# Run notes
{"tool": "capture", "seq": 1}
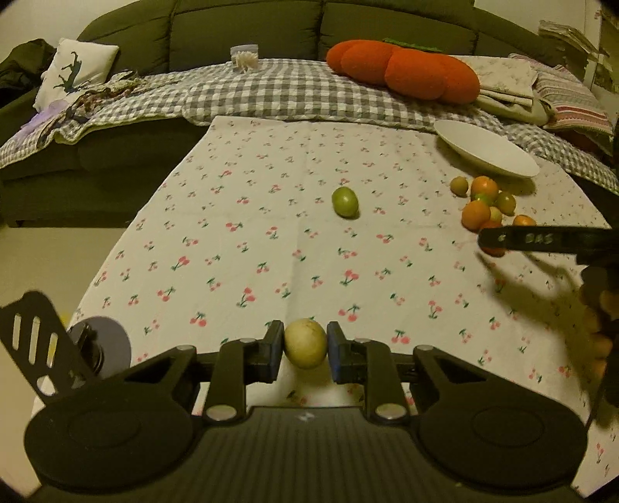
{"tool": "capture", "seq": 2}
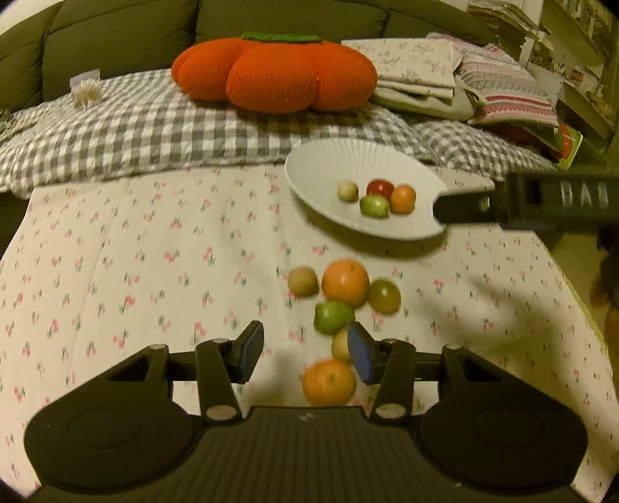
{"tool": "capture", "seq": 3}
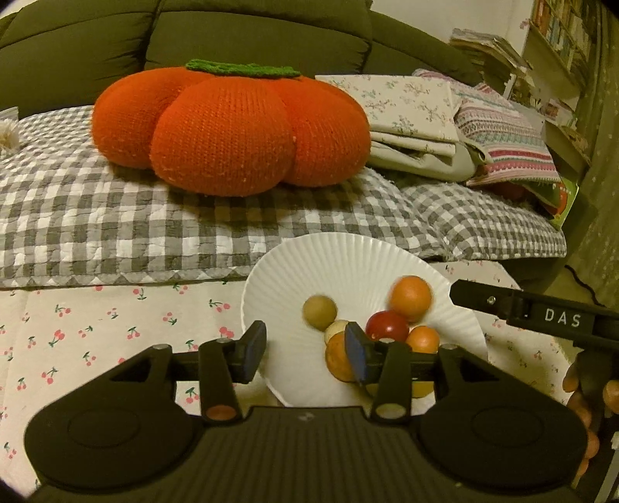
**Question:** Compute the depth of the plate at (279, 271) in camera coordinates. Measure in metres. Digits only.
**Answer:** 0.244

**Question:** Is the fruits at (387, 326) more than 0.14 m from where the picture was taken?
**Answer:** yes

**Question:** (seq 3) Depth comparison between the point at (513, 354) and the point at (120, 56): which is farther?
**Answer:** point at (120, 56)

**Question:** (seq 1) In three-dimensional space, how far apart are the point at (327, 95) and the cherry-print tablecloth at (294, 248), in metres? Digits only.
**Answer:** 0.389

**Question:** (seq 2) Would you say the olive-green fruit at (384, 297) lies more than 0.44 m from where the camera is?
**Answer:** no

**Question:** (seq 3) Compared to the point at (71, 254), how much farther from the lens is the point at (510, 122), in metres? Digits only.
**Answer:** 0.298

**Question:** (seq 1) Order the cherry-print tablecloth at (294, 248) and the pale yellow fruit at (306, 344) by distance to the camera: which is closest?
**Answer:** pale yellow fruit

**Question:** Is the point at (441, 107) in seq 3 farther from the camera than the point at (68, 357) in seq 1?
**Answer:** yes

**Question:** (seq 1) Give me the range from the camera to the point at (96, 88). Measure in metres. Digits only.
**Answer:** 0.612

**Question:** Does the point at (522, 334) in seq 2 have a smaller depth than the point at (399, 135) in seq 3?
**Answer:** yes

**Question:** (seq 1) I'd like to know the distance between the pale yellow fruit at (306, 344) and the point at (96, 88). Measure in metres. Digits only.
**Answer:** 1.012

